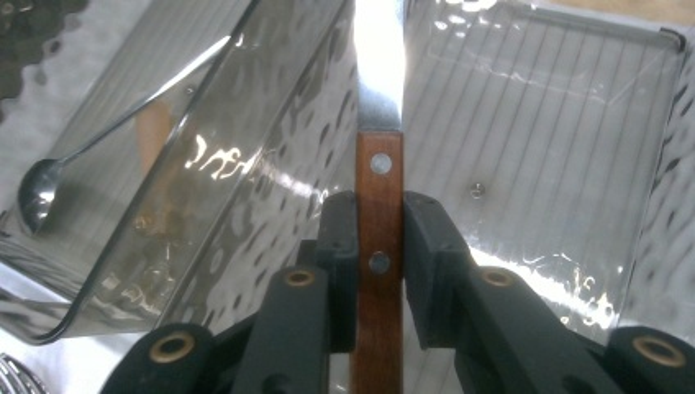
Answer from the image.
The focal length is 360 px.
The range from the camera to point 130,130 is 228 mm.
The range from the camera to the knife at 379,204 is 85 mm.
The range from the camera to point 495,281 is 65 mm.
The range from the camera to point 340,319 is 70 mm.
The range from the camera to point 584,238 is 170 mm.
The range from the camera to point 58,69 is 221 mm.
